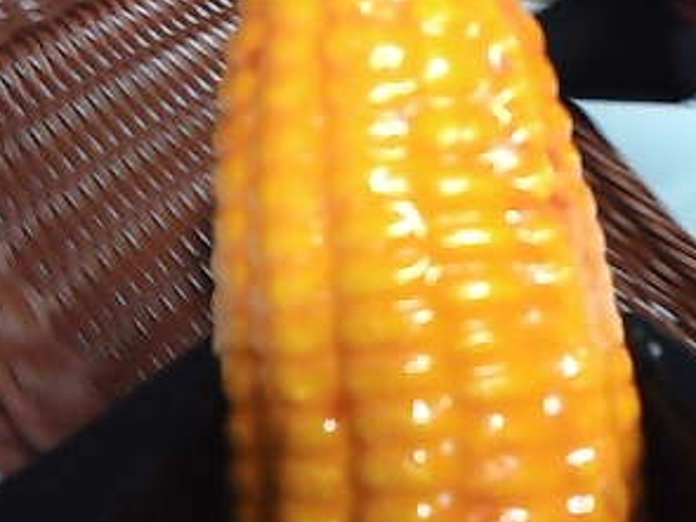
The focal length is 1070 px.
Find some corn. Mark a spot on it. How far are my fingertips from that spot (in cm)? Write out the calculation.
Where the fingertips would meet: pixel (434, 352), depth ~ 13.3 cm
Corn: pixel (421, 334), depth ~ 9.5 cm
Forward = object depth - fingertip depth = 9.5 - 13.3 = -3.8 cm
Right of the fingertips ~ -0.1 cm
Down from the fingertips ~ -0.9 cm
Straight-line distance = sqrt(forward**2 + right**2 + down**2) = sqrt((-3.8)**2 + (-0.1)**2 + (-0.9)**2) = 3.9 cm
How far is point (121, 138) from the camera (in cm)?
38.5
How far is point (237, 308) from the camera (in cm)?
10.5
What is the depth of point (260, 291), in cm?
10.1
